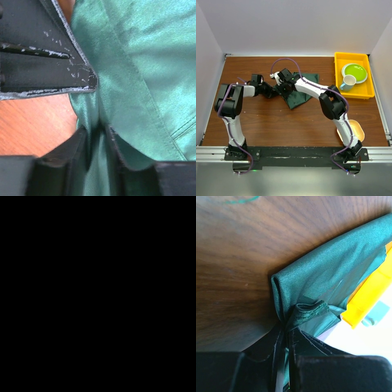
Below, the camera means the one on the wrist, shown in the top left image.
fingertip approach offset of the napkin at pixel (x=164, y=65)	32 mm.
the napkin at pixel (x=164, y=65) left/right of gripper	Right.
